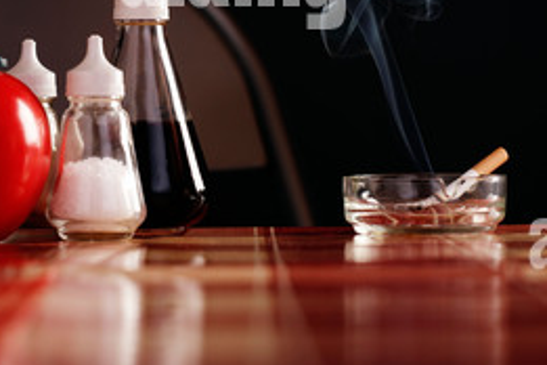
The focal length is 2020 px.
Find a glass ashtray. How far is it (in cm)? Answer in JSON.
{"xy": [424, 202], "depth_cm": 129.5}
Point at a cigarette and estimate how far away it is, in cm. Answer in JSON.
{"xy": [468, 177], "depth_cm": 130.6}
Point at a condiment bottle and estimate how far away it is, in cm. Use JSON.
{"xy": [158, 110], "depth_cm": 133.3}
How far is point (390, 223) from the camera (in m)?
1.286
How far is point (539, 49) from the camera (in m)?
1.766
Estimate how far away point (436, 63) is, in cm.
175.4
